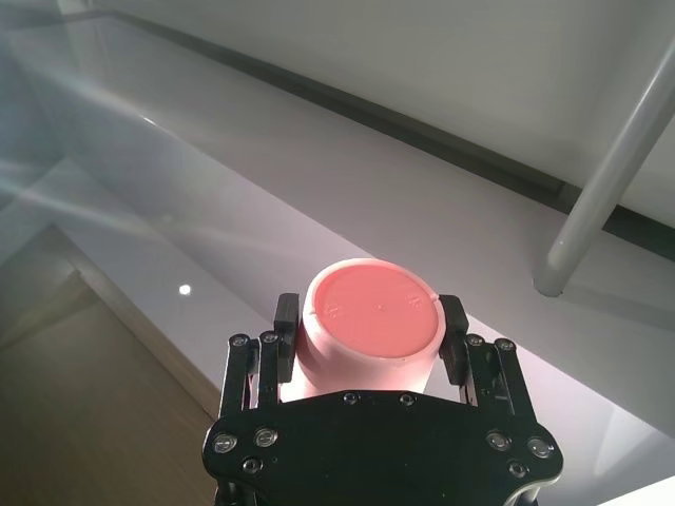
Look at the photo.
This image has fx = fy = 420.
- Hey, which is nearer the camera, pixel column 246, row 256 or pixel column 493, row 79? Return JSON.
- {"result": "pixel column 493, row 79"}
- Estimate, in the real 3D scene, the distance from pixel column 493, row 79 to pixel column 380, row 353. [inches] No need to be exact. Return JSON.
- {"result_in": 31}
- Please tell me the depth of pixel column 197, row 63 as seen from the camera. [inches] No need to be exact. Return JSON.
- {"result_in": 51}
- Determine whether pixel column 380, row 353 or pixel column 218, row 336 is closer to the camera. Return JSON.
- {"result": "pixel column 380, row 353"}
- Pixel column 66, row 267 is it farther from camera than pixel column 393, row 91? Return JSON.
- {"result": true}
